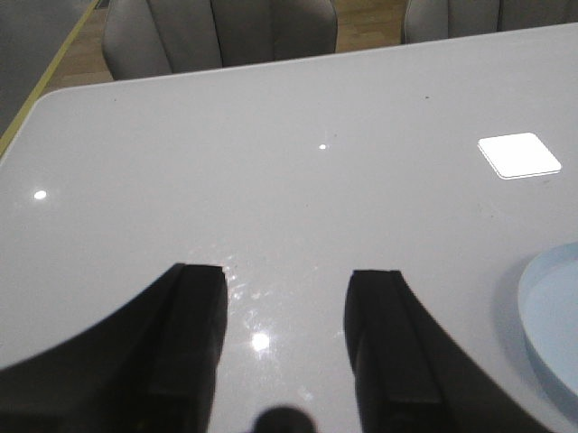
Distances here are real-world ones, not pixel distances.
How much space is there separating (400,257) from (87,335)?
0.402 metres

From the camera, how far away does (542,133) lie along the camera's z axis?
1.902 ft

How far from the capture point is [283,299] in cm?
42.6

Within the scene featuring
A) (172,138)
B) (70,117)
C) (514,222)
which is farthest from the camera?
(70,117)

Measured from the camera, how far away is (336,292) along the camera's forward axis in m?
0.427

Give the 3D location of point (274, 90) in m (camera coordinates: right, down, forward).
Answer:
(-0.026, -0.175, 0.731)

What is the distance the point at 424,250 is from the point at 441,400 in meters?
0.402

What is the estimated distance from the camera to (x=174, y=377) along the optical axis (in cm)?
7.8

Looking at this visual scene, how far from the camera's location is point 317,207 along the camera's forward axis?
0.517m

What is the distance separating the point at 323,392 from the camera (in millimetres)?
358

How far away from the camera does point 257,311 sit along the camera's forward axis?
41.9 cm

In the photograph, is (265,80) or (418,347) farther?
(265,80)

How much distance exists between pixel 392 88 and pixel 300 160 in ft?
0.727

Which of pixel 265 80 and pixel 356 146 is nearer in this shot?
pixel 356 146

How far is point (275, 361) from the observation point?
381mm

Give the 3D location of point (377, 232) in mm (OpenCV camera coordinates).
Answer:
(95, 39, 480)

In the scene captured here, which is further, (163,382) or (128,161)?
(128,161)

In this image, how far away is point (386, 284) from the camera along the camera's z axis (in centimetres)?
10.7

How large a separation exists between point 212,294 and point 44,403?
1.81 inches

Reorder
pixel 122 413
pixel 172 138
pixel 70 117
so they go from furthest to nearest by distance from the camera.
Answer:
1. pixel 70 117
2. pixel 172 138
3. pixel 122 413

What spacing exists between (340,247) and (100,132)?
0.432 meters

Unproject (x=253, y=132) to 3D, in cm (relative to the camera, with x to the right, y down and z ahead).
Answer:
(-5.3, -9.4, 64.4)

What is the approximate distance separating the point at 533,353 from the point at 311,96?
0.481m
